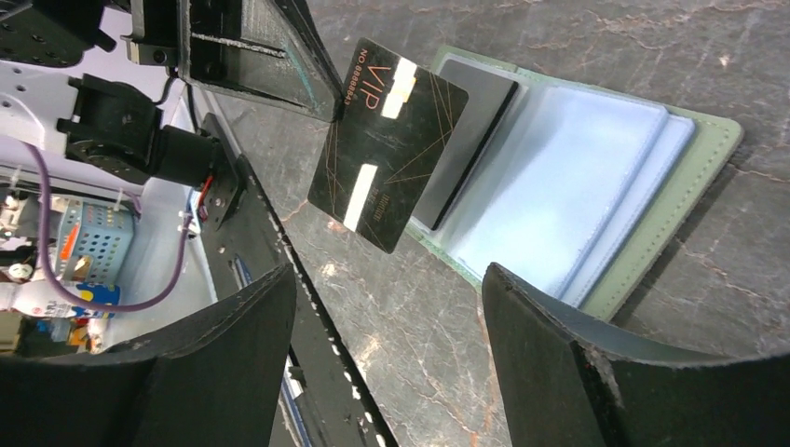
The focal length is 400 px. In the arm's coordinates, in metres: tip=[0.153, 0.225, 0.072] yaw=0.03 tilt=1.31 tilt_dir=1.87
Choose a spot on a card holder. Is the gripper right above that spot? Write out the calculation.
Card holder: pixel (585, 132)
Where the gripper would land: (486, 289)
Gap right in the picture ≈ 0.061 m
Gap up in the picture ≈ 0.055 m
Picture right, in the arm's axes = (cos(yaw), sin(yaw)) = (cos(0.03), sin(0.03)) = (1.000, 0.030)
Picture up, in the arm's axes = (-sin(yaw), cos(yaw)) = (-0.030, 1.000)
Move = gap right × picture right + gap up × picture up = 0.061 × (1.000, 0.030) + 0.055 × (-0.030, 1.000) = (0.059, 0.057) m
New position = tip + move = (0.153, 0.225) + (0.059, 0.057) = (0.212, 0.282) m
Distance to move = √(0.059² + 0.057²) = 0.082 m
Lined up (within 0.02 m)? 0.082 ≥ 0.02, so no
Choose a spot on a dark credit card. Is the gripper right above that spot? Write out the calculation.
Dark credit card: pixel (390, 132)
Where the gripper would land: (486, 289)
Gap right in the picture ≈ -0.002 m
Gap up in the picture ≈ 0.061 m
Picture right, in the arm's axes = (cos(yaw), sin(yaw)) = (cos(0.03), sin(0.03)) = (1.000, 0.030)
Picture up, in the arm's axes = (-sin(yaw), cos(yaw)) = (-0.030, 1.000)
Move = gap right × picture right + gap up × picture up = -0.002 × (1.000, 0.030) + 0.061 × (-0.030, 1.000) = (-0.004, 0.061) m
New position = tip + move = (0.153, 0.225) + (-0.004, 0.061) = (0.149, 0.286) m
Distance to move = √((-0.004)² + 0.061²) = 0.061 m
Lined up (within 0.02 m)? 0.061 ≥ 0.02, so no
